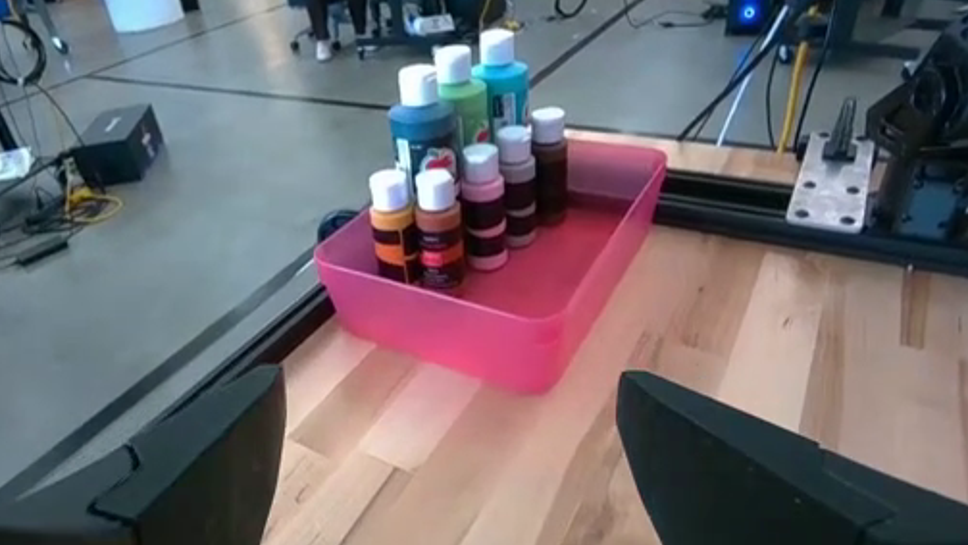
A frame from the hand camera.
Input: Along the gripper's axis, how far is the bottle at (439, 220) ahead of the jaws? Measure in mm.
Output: 342 mm.
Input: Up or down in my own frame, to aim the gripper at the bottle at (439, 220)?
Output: Down.
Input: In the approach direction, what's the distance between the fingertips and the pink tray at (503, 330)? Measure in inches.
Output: 9 in.
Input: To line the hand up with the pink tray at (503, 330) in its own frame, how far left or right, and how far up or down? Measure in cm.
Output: Right: 5 cm, down: 10 cm.
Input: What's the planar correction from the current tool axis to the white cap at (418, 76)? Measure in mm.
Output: Right: 4 mm, up: 44 mm.
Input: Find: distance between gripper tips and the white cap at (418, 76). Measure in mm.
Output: 368 mm.
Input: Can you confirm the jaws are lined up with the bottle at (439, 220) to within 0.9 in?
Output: No.
